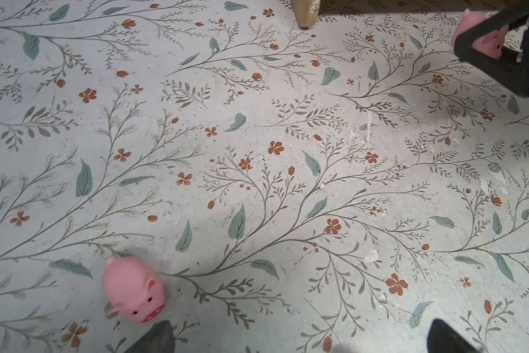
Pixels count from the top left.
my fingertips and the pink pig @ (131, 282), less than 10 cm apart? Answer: no
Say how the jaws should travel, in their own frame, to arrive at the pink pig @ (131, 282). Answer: left by 11.8 cm, down by 4.9 cm, forward by 7.4 cm
